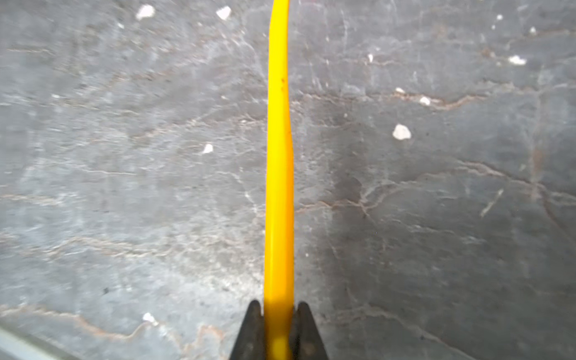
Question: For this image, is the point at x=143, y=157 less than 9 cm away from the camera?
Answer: no

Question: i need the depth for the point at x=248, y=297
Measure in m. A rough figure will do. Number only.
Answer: 0.14

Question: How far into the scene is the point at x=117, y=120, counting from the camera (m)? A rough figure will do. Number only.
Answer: 0.16

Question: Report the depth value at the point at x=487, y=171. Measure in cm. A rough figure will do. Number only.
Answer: 12

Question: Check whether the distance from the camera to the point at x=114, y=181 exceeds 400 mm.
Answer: no

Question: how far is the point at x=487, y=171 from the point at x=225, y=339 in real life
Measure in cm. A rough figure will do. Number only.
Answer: 14

